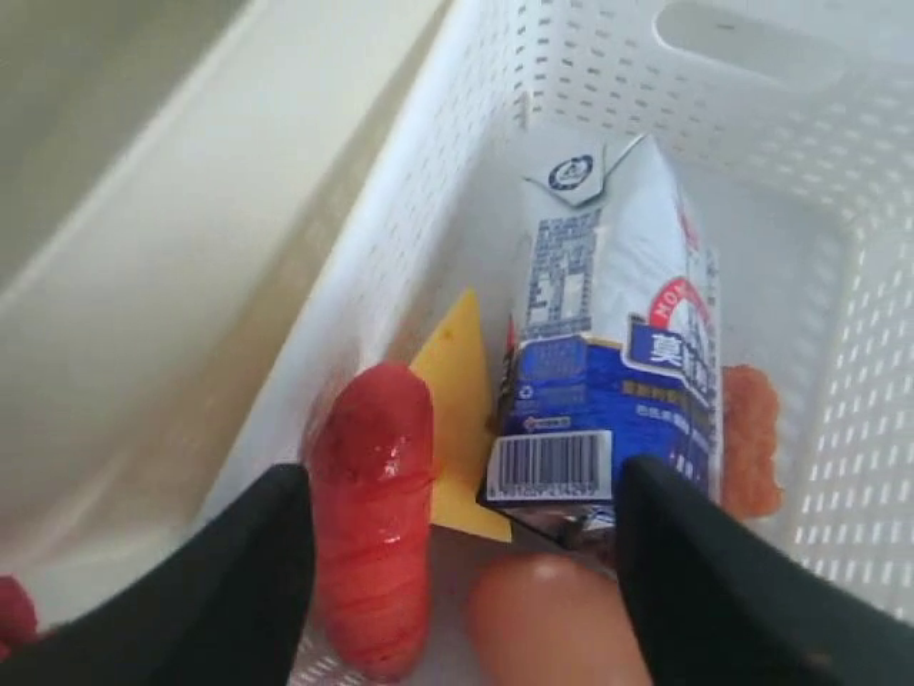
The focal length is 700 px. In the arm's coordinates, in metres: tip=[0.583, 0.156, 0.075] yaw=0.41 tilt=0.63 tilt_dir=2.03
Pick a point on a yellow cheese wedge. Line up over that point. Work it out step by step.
Yellow cheese wedge: at (464, 415)
Where the gripper would land: (463, 512)
Error right in the picture ≈ 0.000 m
Error up in the picture ≈ 0.025 m
Picture right, in the arm's axes = (cos(yaw), sin(yaw)) = (cos(0.41), sin(0.41)) = (0.917, 0.399)
Picture up, in the arm's axes = (-sin(yaw), cos(yaw)) = (-0.399, 0.917)
Move = error right × picture right + error up × picture up = 0.000 × (0.917, 0.399) + 0.025 × (-0.399, 0.917) = (-0.010, 0.023) m
Target = tip + move = (0.583, 0.156) + (-0.010, 0.023) = (0.573, 0.179) m
Distance to move = √((-0.010)² + 0.023²) = 0.025 m
Lined up to begin with (within 0.02 m)? 0.025 ≥ 0.02, so no
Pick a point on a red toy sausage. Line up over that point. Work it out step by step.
Red toy sausage: at (374, 516)
Where the gripper would land: (463, 512)
Error right in the picture ≈ -0.019 m
Error up in the picture ≈ -0.001 m
Picture right, in the arm's axes = (cos(yaw), sin(yaw)) = (cos(0.41), sin(0.41)) = (0.917, 0.399)
Picture up, in the arm's axes = (-sin(yaw), cos(yaw)) = (-0.399, 0.917)
Move = error right × picture right + error up × picture up = -0.019 × (0.917, 0.399) + (-0.001) × (-0.399, 0.917) = (-0.017, -0.008) m
Target = tip + move = (0.583, 0.156) + (-0.017, -0.008) = (0.566, 0.148) m
Distance to move = √((-0.017)² + (-0.008)²) = 0.019 m
Lined up to begin with (within 0.02 m)? 0.019 < 0.02, so yes
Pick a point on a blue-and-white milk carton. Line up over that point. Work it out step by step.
Blue-and-white milk carton: at (614, 329)
Where the gripper would land: (463, 512)
Error right in the picture ≈ 0.036 m
Error up in the picture ≈ 0.042 m
Picture right, in the arm's axes = (cos(yaw), sin(yaw)) = (cos(0.41), sin(0.41)) = (0.917, 0.399)
Picture up, in the arm's axes = (-sin(yaw), cos(yaw)) = (-0.399, 0.917)
Move = error right × picture right + error up × picture up = 0.036 × (0.917, 0.399) + 0.042 × (-0.399, 0.917) = (0.016, 0.053) m
Target = tip + move = (0.583, 0.156) + (0.016, 0.053) = (0.599, 0.209) m
Distance to move = √(0.016² + 0.053²) = 0.055 m
Lined up to begin with (within 0.02 m)? 0.055 ≥ 0.02, so no
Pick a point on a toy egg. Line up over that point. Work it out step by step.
Toy egg: at (550, 622)
Where the gripper would land: (463, 512)
Error right in the picture ≈ 0.022 m
Error up in the picture ≈ -0.026 m
Picture right, in the arm's axes = (cos(yaw), sin(yaw)) = (cos(0.41), sin(0.41)) = (0.917, 0.399)
Picture up, in the arm's axes = (-sin(yaw), cos(yaw)) = (-0.399, 0.917)
Move = error right × picture right + error up × picture up = 0.022 × (0.917, 0.399) + (-0.026) × (-0.399, 0.917) = (0.031, -0.015) m
Target = tip + move = (0.583, 0.156) + (0.031, -0.015) = (0.614, 0.141) m
Distance to move = √(0.031² + (-0.015)²) = 0.034 m
Lined up to begin with (within 0.02 m)? 0.034 ≥ 0.02, so no
